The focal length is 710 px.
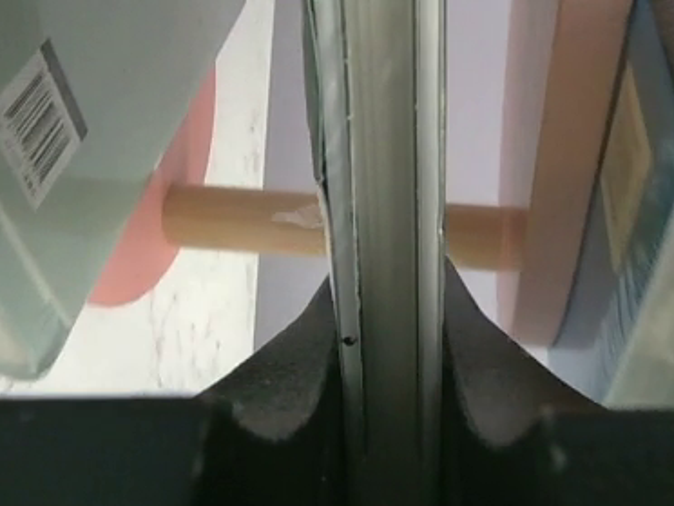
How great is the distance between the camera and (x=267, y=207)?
1.049 ft

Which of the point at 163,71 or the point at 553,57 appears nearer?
the point at 553,57

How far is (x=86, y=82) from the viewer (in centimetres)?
21.5

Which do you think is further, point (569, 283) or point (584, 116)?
point (569, 283)

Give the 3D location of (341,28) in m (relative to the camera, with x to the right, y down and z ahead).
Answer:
(0.000, -0.022, 0.069)

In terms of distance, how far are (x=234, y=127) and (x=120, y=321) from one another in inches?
7.56

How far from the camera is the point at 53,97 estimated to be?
199 millimetres

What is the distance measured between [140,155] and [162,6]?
58 mm

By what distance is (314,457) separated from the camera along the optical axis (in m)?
0.067

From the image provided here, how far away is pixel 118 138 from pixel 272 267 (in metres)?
0.387

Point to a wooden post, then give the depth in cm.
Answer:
(229, 218), 32.2 cm

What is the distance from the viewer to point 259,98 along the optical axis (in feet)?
1.840

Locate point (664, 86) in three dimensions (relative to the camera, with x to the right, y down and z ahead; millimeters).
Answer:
(58, -29, 118)

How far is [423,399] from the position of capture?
8.9 cm

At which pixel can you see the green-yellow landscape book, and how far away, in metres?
[390, 20], 0.068 metres

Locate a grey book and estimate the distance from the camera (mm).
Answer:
[48,20], 194 mm

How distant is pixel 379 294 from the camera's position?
0.273 ft

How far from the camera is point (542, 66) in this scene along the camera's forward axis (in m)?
0.163

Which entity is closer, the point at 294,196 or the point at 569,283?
the point at 569,283

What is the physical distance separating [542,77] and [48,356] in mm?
156
